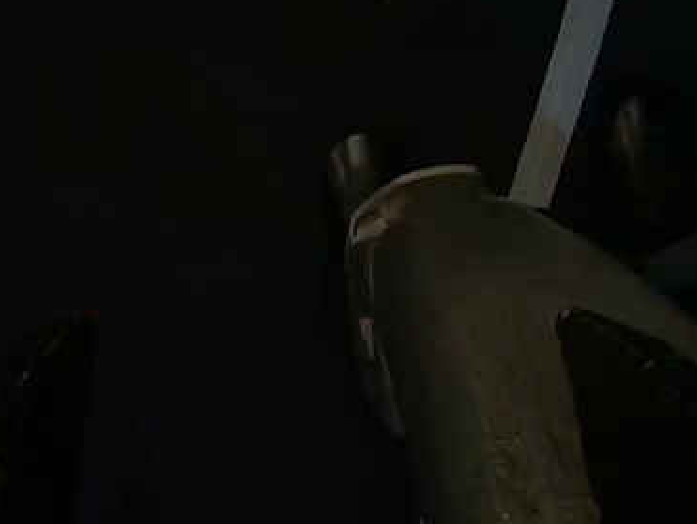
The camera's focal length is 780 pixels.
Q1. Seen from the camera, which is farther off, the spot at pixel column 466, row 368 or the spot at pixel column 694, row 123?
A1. The spot at pixel column 694, row 123.

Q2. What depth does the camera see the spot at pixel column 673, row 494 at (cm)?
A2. 8.4 cm.

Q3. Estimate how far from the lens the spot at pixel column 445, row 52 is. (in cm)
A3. 60.4 cm.

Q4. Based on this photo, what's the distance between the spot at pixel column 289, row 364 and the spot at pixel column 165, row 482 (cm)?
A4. 14.9 cm.

